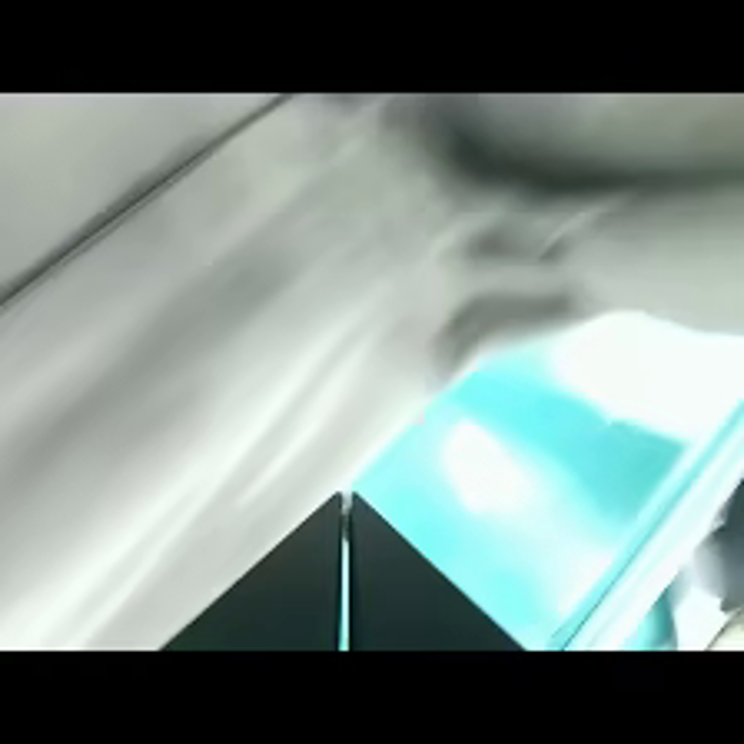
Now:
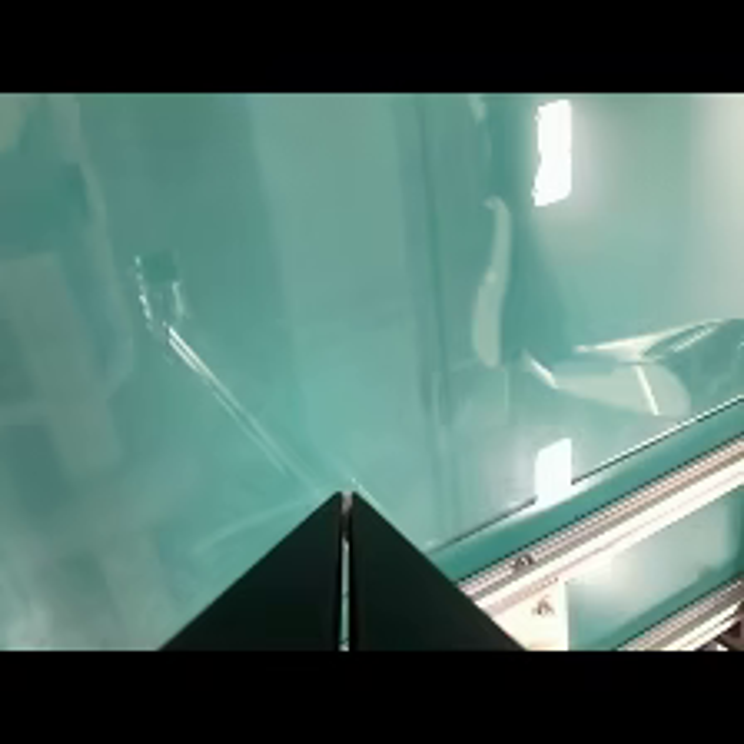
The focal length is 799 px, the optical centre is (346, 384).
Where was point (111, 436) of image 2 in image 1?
out of view
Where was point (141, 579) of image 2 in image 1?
out of view
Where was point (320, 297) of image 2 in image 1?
out of view
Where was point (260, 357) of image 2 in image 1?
out of view
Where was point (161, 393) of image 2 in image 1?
out of view
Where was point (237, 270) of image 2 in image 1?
out of view
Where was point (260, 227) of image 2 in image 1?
out of view
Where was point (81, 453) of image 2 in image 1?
out of view
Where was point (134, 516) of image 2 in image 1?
out of view
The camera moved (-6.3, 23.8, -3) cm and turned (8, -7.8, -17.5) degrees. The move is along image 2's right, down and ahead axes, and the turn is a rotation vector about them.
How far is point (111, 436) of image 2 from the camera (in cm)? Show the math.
Same point in image 1: out of view, so can't triangulate
Depth by eye ≈ 31.9 cm
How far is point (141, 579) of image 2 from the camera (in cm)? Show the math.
Same point in image 1: out of view, so can't triangulate
Depth by eye ≈ 35.2 cm
